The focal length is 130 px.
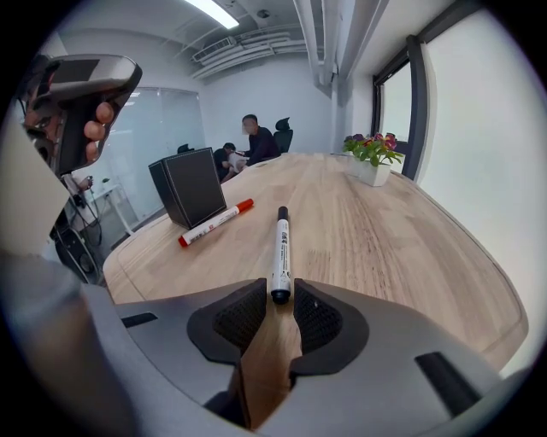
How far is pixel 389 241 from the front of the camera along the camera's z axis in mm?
143

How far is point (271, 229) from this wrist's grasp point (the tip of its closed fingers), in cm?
8.6

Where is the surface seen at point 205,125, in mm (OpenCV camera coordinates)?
(-1886, -2363, 2587)

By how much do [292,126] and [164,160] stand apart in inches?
110.15

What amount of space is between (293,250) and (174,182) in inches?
7.21

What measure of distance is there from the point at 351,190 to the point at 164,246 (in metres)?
0.398

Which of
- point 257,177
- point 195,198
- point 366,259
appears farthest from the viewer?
point 257,177

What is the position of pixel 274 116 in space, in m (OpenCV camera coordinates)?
(-0.107, -2.071, 2.230)

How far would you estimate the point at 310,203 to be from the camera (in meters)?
0.245

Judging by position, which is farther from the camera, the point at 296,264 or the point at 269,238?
the point at 269,238

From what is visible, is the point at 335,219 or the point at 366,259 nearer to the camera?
the point at 366,259

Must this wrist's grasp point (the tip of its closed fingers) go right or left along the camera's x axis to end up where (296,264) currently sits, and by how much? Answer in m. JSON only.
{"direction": "right", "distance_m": 0.024}

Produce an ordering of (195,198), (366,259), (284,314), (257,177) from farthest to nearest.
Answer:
(257,177)
(195,198)
(366,259)
(284,314)

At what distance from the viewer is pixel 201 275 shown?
12.0 cm

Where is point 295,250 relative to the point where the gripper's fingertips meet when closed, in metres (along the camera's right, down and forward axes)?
(0.025, -0.015, 0.040)

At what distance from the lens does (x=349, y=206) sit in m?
0.229

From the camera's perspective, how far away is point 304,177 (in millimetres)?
405

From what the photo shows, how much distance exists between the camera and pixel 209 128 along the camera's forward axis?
2.621 m

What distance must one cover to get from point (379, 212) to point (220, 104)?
3.701 m

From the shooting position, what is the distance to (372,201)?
244 millimetres

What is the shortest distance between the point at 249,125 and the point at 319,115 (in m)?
1.487

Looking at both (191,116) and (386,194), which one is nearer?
(386,194)

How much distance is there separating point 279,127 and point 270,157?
0.569 meters

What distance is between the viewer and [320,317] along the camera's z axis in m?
0.066

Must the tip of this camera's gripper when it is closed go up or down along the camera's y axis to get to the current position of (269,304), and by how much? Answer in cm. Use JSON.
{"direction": "down", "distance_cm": 2.3}

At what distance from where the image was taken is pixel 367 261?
0.123m

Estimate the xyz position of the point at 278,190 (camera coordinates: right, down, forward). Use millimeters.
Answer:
(-4, -67, 311)
